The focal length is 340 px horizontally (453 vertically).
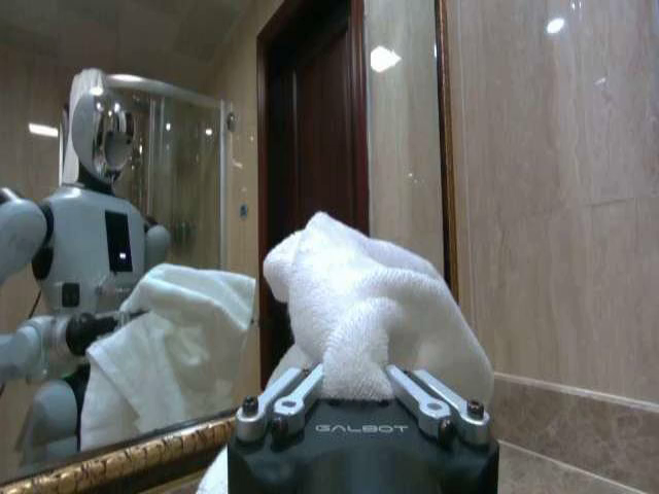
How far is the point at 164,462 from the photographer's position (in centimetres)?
36.1

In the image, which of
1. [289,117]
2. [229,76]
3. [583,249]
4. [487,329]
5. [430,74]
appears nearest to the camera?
[583,249]

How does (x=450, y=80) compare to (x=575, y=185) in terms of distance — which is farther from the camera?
(x=450, y=80)

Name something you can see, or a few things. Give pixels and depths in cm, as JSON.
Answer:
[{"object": "towel", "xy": [360, 309], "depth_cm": 17.0}]

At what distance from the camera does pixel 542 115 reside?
742 millimetres

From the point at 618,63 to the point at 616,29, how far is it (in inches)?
2.01

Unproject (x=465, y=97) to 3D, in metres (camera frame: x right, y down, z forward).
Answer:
(0.343, -0.305, 0.886)

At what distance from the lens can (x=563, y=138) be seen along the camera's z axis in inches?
27.87

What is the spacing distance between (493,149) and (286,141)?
43.11 inches

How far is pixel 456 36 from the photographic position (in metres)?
0.910

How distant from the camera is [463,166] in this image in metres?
0.872

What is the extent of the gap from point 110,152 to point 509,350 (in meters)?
1.106

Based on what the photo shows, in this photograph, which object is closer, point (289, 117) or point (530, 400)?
point (530, 400)

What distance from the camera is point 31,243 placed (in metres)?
0.762

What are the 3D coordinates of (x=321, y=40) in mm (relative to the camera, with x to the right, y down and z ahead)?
(-63, -700, 1483)

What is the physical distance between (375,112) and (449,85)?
1.154 feet

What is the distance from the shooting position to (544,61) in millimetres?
744

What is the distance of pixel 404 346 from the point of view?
18.1 cm
